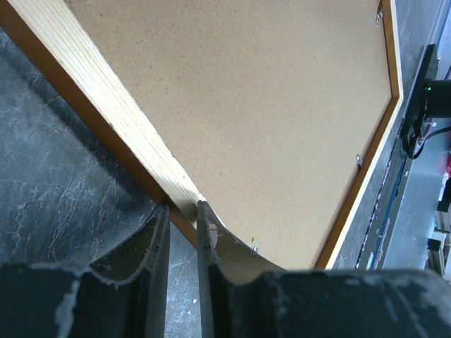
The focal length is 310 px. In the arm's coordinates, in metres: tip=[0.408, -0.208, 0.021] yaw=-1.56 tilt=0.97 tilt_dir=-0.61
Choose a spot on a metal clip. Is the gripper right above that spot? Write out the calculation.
Metal clip: at (379, 17)
Where the gripper would land: (181, 207)
Error right in the image ~ 0.284 m
Error up in the image ~ 0.151 m
Image right, in the arm's axes = (cos(yaw), sin(yaw)) = (cos(-1.56), sin(-1.56)) = (0.011, -1.000)
Image up, in the arm's axes = (-sin(yaw), cos(yaw)) = (1.000, 0.011)
Move = error right * image right + error up * image up = 0.284 * (0.011, -1.000) + 0.151 * (1.000, 0.011) = (0.154, -0.282) m
New position = tip + move = (0.408, -0.208) + (0.154, -0.282) = (0.562, -0.490) m
Length of the move = sqrt(0.154**2 + (-0.282)**2) = 0.321 m
Lined up (within 0.02 m)? 0.321 >= 0.02, so no
